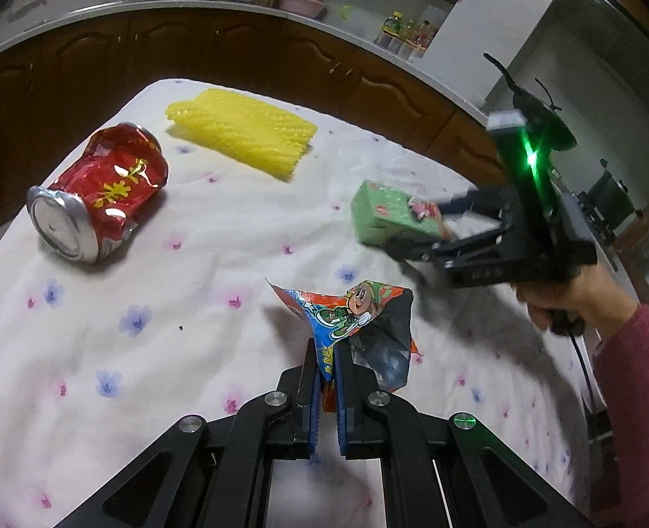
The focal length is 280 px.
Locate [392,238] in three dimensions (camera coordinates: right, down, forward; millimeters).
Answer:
(55, -21, 219)

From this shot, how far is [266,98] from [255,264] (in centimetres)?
28.7

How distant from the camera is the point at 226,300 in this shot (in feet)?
0.481

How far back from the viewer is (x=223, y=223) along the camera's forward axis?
17.8 centimetres

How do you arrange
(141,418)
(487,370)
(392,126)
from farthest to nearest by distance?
(392,126) → (487,370) → (141,418)

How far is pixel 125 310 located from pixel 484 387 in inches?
9.97

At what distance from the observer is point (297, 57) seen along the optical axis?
3.107 feet

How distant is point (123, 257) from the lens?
0.436ft

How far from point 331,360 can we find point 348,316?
0.076ft

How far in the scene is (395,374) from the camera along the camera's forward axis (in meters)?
0.120

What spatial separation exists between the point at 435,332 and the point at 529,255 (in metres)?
0.090

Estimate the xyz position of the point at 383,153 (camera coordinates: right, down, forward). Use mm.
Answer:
(78, -148, 346)

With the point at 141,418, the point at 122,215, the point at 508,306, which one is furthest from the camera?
the point at 508,306

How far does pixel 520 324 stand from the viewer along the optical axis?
253 mm

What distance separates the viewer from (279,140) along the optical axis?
0.238 metres

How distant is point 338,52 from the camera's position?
84.6 cm

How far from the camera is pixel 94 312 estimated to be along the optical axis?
0.108 metres

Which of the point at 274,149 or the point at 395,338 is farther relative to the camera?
the point at 274,149

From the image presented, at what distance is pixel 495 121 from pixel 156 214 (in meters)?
0.225

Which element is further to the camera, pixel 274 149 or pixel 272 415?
pixel 274 149

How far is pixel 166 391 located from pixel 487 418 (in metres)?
0.217

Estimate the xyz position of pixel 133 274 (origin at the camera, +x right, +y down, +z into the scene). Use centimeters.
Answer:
(-10.8, 0.5, 13.1)

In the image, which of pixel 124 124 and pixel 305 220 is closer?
pixel 124 124
